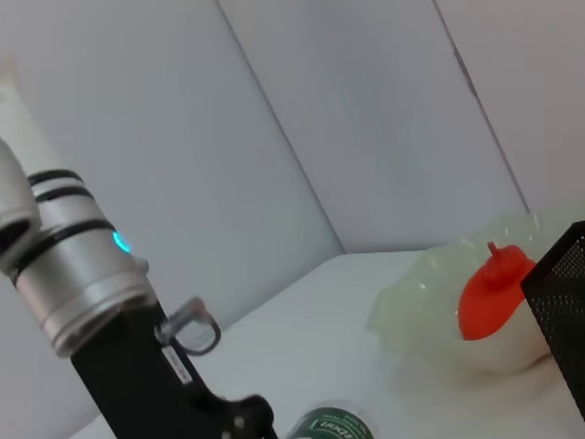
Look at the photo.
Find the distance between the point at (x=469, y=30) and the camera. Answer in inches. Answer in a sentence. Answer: The point at (x=469, y=30) is at a depth of 26.2 in.
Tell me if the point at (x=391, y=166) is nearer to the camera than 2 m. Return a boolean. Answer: true
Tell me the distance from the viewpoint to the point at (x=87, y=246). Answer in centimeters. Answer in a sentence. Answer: From the lens, the point at (x=87, y=246) is about 35.2 cm away.
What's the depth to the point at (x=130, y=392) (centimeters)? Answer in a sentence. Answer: The distance from the camera to the point at (x=130, y=392) is 34.9 cm.
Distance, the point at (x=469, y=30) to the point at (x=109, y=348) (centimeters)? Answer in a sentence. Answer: The direct distance between the point at (x=469, y=30) and the point at (x=109, y=348) works out to 46.3 cm.
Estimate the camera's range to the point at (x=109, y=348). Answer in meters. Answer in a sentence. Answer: The estimated depth of the point at (x=109, y=348) from the camera is 0.349 m.
